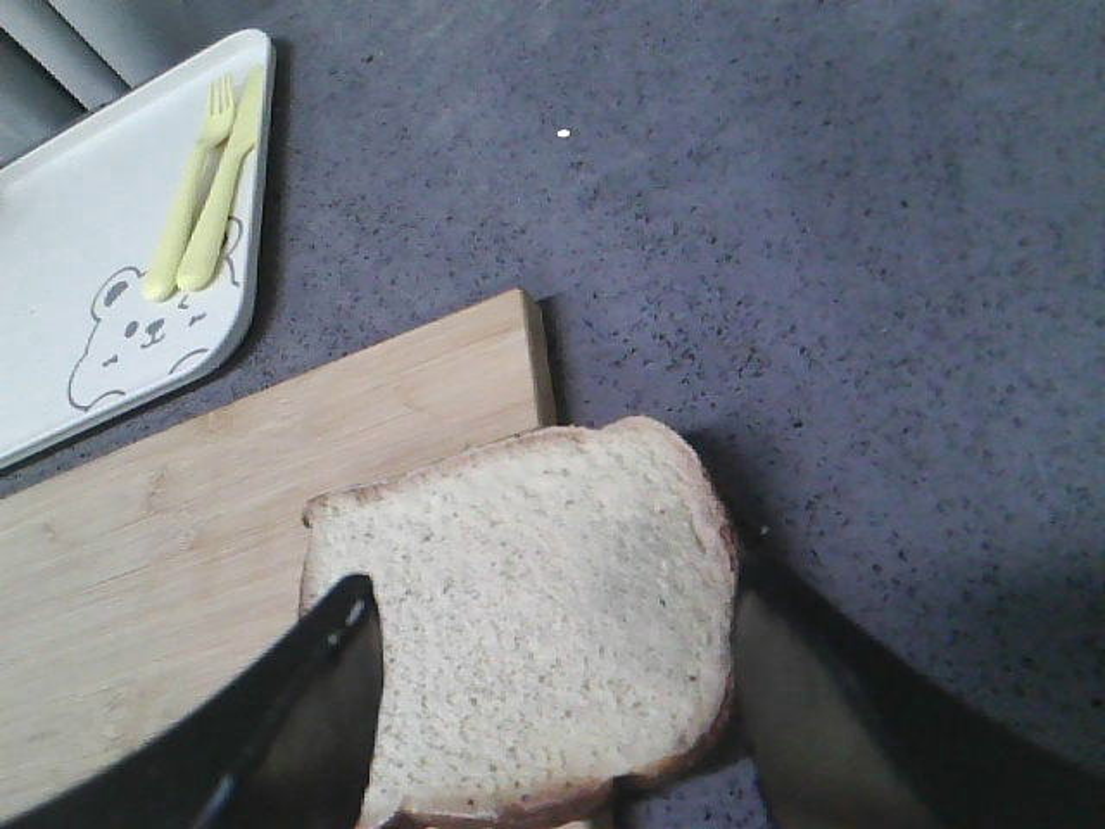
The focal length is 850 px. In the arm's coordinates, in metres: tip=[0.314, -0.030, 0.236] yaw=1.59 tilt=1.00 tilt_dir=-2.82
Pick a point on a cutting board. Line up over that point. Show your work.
Cutting board: at (151, 560)
Spot straight below the gripper: (794, 770)
Offset right in the image ≈ -0.232 m
Offset up in the image ≈ 0.093 m
Image right, in the arm's axes = (cos(yaw), sin(yaw)) = (cos(1.59), sin(1.59)) = (-0.019, 1.000)
Image up, in the arm's axes = (-sin(yaw), cos(yaw)) = (-1.000, -0.019)
Move = offset right × image right + offset up × image up = -0.232 × (-0.019, 1.000) + 0.093 × (-1.000, -0.019) = (-0.089, -0.234) m
Goal = tip + move = (0.314, -0.030) + (-0.089, -0.234) = (0.225, -0.264) m
Distance to move = √((-0.089)² + (-0.234)²) = 0.250 m
Lined up before the move (within 0.02 m)? 0.250 ≥ 0.02, so no
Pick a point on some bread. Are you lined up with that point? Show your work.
Bread: at (549, 569)
Spot straight below the gripper: (794, 770)
Offset right in the image ≈ -0.052 m
Offset up in the image ≈ 0.052 m
Image right, in the arm's axes = (cos(yaw), sin(yaw)) = (cos(1.59), sin(1.59)) = (-0.019, 1.000)
Image up, in the arm's axes = (-sin(yaw), cos(yaw)) = (-1.000, -0.019)
Move = offset right × image right + offset up × image up = -0.052 × (-0.019, 1.000) + 0.052 × (-1.000, -0.019) = (-0.051, -0.053) m
Goal = tip + move = (0.314, -0.030) + (-0.051, -0.053) = (0.263, -0.083) m
Distance to move = √((-0.051)² + (-0.053)²) = 0.074 m
Lined up (within 0.02 m)? 0.074 ≥ 0.02, so no
